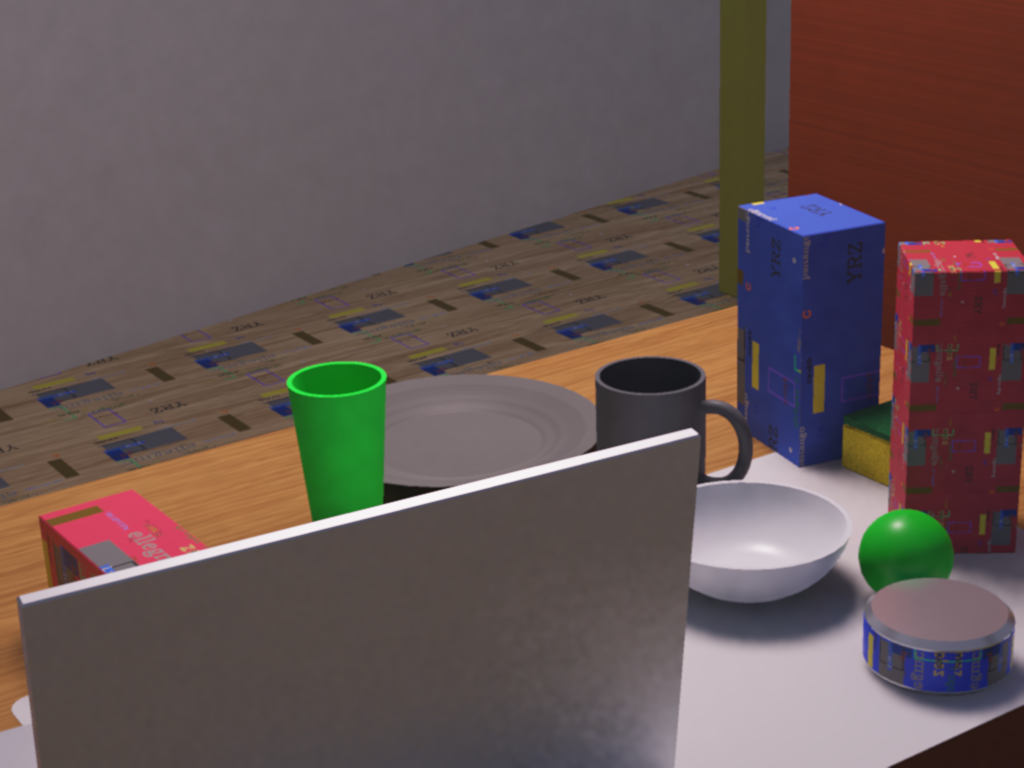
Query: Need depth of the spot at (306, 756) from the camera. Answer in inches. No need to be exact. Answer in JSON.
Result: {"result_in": 32}
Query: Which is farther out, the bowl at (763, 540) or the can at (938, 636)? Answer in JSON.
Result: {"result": "bowl"}
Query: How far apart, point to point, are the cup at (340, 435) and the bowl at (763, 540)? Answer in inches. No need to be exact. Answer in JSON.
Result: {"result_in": 11}
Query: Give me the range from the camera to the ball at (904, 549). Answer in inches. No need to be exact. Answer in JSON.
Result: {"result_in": 43}
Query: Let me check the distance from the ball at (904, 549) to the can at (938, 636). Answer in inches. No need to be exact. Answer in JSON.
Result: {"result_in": 4}
